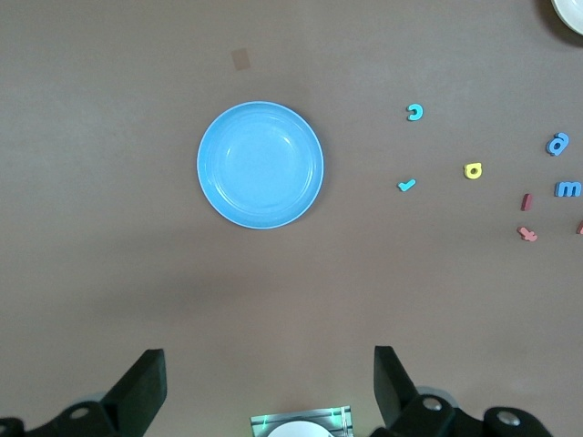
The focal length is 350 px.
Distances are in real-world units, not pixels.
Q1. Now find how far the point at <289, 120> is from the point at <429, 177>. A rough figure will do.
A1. About 25 centimetres

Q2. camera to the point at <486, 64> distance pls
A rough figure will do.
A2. About 54 centimetres

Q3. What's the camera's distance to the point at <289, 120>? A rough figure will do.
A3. About 55 centimetres

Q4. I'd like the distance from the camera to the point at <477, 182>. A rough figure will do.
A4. About 58 centimetres

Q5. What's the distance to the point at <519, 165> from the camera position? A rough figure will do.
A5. About 57 centimetres

